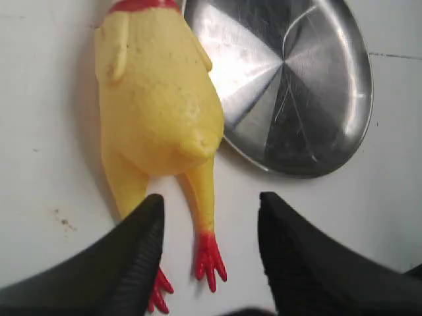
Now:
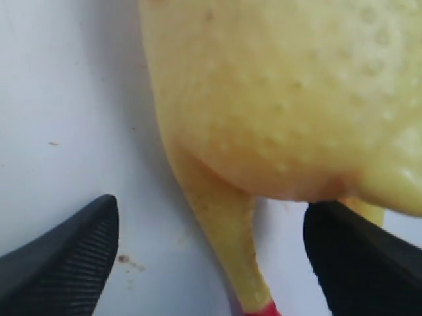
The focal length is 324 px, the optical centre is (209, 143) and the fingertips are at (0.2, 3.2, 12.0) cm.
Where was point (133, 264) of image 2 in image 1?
[69, 226]
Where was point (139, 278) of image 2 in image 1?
[73, 234]
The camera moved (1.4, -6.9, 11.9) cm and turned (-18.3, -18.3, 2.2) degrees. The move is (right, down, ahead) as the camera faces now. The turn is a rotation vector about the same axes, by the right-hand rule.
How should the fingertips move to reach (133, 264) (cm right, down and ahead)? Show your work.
In image 1: (69, 226)
Lens distortion: small
With the camera's turn undone = (69, 226) rotated by (18.3, 18.3, -2.2) degrees = (184, 121)
Shift in y = 121 - 264 = -143 px
Pixels from centre = 121 - 143 = -22 px
Depth = (focal length · move down - pixels from centre · move ahead) / shift = (324 · (-6.9) - (-22) · 11.9) / (-143) = (-2235.6 - (-261.8)) / (-143) = -1973.8 / (-143) = 13.8 cm
Right of the camera = (x - centre x) · depth / focal length = (133 - 209) · 13.8 / 324 = -3.2 cm
Down from the camera = (y - centre y) · depth / focal length = (264 - 143) · 13.8 / 324 = 5.2 cm
From the fingertips = (right, down, depth) - fingertips = (-3.2, 5.2, 13.8) - (0.2, 3.2, 12.0) = (-3.4, 2.0, 1.8) cm
Would the fingertips close on that exact spot? no
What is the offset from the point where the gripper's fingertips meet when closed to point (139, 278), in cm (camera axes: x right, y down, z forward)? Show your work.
In image 1: (73, 234)
Lens distortion: small
With the camera's turn undone = (73, 234) rotated by (18.3, 18.3, -2.2) degrees = (188, 127)
Shift in y = 127 - 278 = -151 px
Pixels from centre = 127 - 143 = -16 px
Depth = (focal length · move down - pixels from centre · move ahead) / shift = (324 · (-6.9) - (-16) · 11.9) / (-151) = (-2235.6 - (-190.4)) / (-151) = -2045.2 / (-151) = 13.5 cm
Right of the camera = (x - centre x) · depth / focal length = (139 - 209) · 13.5 / 324 = -2.9 cm
Down from the camera = (y - centre y) · depth / focal length = (278 - 143) · 13.5 / 324 = 5.6 cm
From the fingertips = (right, down, depth) - fingertips = (-2.9, 5.6, 13.5) - (0.2, 3.2, 12.0) = (-3.1, 2.4, 1.5) cm
Would the fingertips close on that exact spot? no
